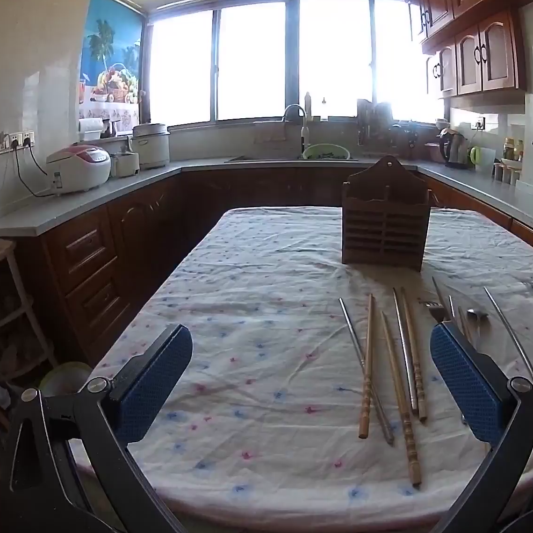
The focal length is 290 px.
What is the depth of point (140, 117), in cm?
208.4
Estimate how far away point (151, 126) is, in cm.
156.5
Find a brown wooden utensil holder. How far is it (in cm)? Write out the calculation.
Position in the image: (385, 214)
Edge pixels: (342, 206), (429, 216)
Size in pixels = √((429 − 342)² + (216 − 206)²) = 88 px
Physical size ≈ 14.5 cm
Distance = focal length × physical size / size in pixels = 290 × 14.5 / 88 = 47.8 cm
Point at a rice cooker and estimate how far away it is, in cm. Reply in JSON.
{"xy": [77, 168], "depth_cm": 93.6}
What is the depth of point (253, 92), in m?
2.14
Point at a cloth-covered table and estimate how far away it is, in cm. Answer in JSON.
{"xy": [253, 308], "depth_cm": 37.1}
